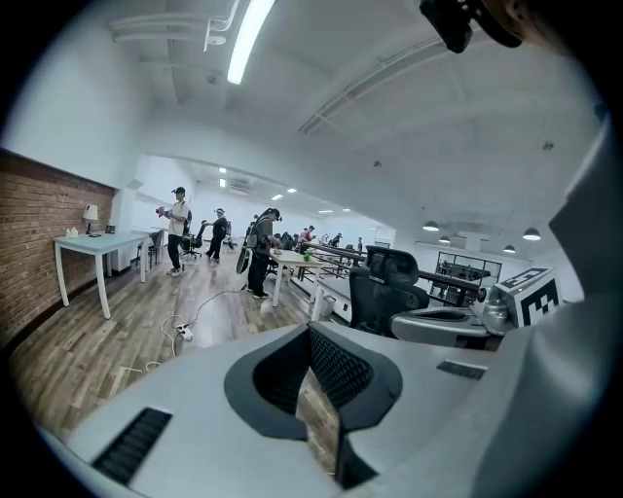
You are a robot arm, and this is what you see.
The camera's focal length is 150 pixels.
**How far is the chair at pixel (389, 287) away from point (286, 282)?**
About 9.4 feet.

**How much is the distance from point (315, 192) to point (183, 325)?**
About 10.6 feet.

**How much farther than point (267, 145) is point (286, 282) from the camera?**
About 3.1 feet.

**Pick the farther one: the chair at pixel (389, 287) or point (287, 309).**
Point (287, 309).

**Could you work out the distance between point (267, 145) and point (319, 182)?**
About 4.4 feet.

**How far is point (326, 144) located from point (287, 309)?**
About 11.5 feet.

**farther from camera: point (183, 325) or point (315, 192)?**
Point (315, 192).

